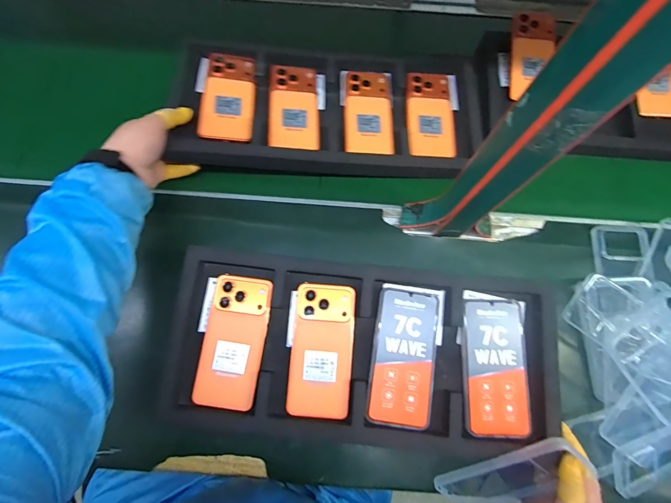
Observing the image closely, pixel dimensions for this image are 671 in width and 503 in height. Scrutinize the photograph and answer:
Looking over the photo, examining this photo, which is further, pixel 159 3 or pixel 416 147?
pixel 159 3

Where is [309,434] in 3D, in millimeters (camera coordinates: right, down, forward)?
(-33, 227, 417)

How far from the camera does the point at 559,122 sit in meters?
0.25

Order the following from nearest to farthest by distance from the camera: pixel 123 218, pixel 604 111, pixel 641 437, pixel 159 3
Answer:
pixel 604 111, pixel 123 218, pixel 641 437, pixel 159 3

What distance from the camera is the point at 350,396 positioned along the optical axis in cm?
41.7

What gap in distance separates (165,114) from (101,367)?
0.32 meters

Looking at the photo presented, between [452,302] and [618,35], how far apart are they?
0.33 meters

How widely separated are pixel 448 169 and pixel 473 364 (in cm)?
28.5

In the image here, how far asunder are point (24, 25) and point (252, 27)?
3.090 ft

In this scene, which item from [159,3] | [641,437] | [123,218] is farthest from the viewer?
[159,3]

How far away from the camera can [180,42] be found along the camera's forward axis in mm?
851

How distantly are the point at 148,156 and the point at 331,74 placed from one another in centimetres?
31.9

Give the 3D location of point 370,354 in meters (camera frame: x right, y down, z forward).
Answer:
(0.045, 0.131, 0.430)

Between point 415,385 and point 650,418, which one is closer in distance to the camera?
point 415,385

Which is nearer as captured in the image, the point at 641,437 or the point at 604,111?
the point at 604,111

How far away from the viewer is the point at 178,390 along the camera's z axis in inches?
16.83

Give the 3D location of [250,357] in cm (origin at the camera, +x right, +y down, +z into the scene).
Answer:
(-10.8, 13.5, 42.8)

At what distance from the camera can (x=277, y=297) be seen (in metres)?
0.44

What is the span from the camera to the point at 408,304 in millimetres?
440

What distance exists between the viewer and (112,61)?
75.7 centimetres

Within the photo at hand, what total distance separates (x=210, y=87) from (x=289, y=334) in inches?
15.63

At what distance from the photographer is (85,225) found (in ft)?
1.21

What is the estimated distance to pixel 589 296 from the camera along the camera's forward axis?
510 millimetres
